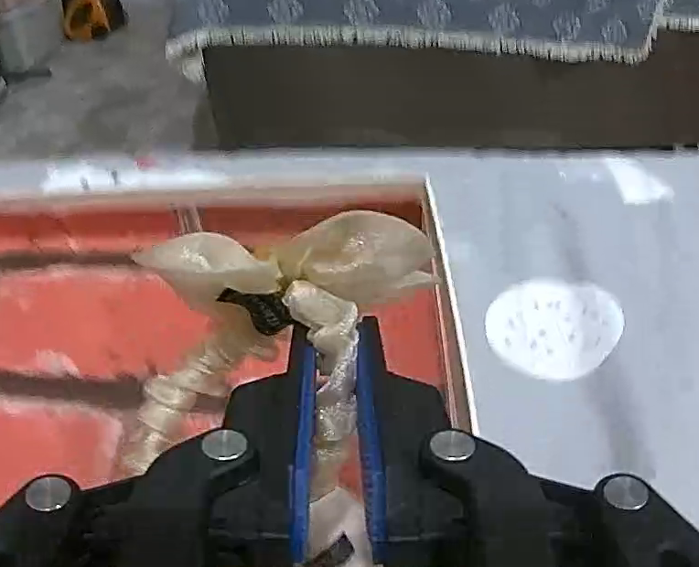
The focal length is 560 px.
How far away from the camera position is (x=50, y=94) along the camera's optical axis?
84.62 inches

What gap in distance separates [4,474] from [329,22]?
4.124ft

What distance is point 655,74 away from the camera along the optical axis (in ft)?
4.39

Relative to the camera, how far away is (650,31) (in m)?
1.25

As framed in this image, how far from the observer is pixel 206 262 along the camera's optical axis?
0.12 m

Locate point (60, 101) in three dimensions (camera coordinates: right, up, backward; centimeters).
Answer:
(-122.8, 73.8, -208.6)

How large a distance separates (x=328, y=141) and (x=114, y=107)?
1.07m

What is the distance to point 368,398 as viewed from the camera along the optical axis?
97 millimetres

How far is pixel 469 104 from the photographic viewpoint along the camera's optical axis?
1.40 m

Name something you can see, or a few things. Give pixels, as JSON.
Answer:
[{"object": "cream hair tie", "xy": [327, 275]}]

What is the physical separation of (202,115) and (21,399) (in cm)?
186.4

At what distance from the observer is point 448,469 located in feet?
0.25

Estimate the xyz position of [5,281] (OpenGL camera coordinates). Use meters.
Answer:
(-0.187, -0.005, -0.268)

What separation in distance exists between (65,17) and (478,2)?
2.40 m

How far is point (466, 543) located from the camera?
68 millimetres

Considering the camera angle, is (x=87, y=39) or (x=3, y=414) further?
(x=87, y=39)

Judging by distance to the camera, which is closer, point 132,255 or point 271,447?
point 271,447

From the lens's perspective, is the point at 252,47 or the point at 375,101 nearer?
the point at 252,47
